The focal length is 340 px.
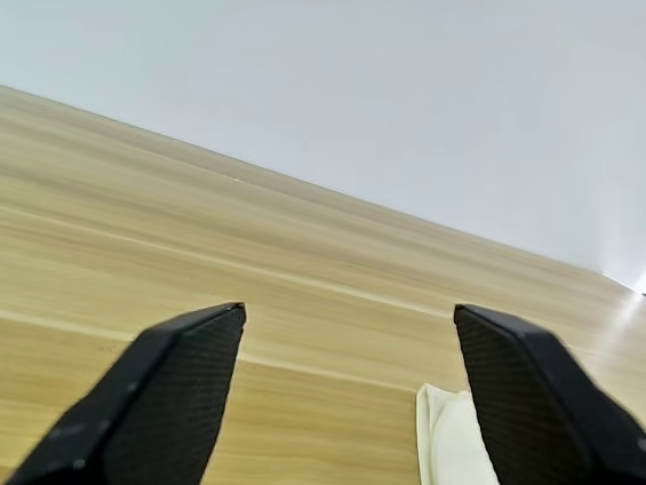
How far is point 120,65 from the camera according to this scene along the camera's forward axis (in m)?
0.51

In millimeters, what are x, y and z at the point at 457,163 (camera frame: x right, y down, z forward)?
(225, -132, 574)

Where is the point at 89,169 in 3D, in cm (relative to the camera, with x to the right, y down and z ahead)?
(-23.3, -7.2, 37.2)

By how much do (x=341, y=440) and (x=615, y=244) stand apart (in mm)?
773

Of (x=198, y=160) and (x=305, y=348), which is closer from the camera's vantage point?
(x=305, y=348)

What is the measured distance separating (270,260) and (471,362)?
254mm

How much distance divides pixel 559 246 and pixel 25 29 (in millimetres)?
910

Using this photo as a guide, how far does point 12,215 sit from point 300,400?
250 millimetres

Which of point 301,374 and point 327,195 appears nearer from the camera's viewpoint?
point 301,374

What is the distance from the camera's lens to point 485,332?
0.07m

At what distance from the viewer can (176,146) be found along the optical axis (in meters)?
0.53

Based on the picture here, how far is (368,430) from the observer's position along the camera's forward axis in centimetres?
18.0

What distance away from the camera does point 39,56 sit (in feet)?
1.63

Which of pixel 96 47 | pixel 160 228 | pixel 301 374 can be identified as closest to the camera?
pixel 301 374

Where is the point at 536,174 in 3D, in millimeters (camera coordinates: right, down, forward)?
(372, -118, 591)

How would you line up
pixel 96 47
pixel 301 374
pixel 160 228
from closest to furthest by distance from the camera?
1. pixel 301 374
2. pixel 160 228
3. pixel 96 47

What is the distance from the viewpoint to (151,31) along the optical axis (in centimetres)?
48.8

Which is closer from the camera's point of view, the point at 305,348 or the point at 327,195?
the point at 305,348

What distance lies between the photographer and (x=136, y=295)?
9.06 inches

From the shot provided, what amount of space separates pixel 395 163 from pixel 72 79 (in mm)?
469

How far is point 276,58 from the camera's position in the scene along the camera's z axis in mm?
504

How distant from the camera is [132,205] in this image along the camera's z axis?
1.093 feet

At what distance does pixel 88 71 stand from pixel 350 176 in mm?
386
